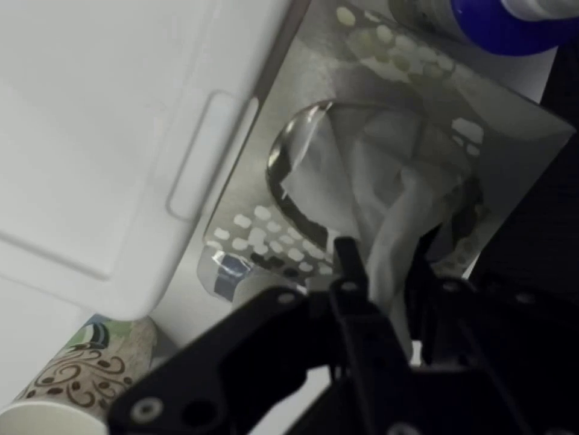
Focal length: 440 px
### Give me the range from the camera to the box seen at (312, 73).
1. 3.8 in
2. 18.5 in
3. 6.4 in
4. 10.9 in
3

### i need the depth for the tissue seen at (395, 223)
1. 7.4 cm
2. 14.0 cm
2

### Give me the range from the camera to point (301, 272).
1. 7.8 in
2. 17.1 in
1

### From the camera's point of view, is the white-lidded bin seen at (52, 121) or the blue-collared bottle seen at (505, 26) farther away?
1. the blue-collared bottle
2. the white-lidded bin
2

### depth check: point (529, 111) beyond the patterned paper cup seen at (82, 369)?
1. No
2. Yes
1

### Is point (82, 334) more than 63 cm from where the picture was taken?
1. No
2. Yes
1

